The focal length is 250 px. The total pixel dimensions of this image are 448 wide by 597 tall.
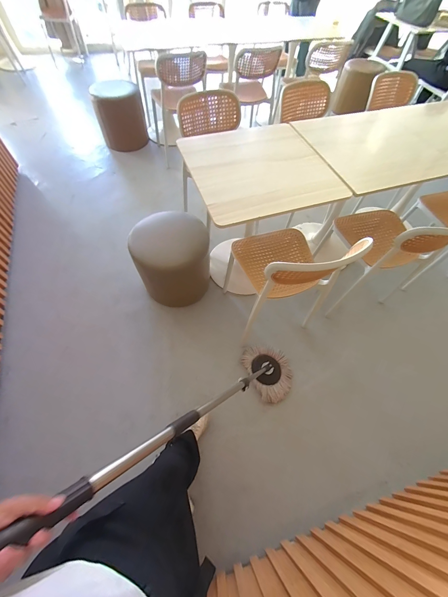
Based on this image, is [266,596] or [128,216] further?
[128,216]

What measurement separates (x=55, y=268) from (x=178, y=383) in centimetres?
119.5

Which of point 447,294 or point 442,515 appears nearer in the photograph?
point 442,515

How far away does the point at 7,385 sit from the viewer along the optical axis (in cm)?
128.2

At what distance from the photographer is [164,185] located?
231.9 centimetres

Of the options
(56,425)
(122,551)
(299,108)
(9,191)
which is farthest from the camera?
(9,191)

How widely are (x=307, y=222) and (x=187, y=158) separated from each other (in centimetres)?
119.7

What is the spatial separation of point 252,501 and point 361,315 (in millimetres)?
1281

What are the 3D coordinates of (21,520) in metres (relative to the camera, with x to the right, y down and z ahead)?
(-0.225, 0.247, 0.277)

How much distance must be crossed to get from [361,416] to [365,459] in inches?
7.77

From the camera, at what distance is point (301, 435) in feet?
4.13

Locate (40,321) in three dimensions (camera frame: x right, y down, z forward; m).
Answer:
(-1.091, 0.138, 1.485)

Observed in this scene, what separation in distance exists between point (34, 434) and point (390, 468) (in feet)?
5.62

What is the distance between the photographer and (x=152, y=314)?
5.066 feet

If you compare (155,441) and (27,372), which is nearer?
(155,441)

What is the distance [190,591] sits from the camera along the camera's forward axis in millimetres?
427

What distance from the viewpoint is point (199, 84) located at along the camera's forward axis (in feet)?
6.46

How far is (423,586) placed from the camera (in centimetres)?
56.7

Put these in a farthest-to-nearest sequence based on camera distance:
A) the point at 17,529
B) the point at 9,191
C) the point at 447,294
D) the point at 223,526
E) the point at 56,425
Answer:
the point at 9,191 → the point at 447,294 → the point at 56,425 → the point at 223,526 → the point at 17,529

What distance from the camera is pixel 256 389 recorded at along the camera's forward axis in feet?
4.25

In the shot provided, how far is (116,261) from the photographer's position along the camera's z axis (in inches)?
71.01

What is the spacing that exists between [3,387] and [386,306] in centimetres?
225.6

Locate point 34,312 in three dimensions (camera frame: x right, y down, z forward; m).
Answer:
(-1.143, 0.086, 1.499)
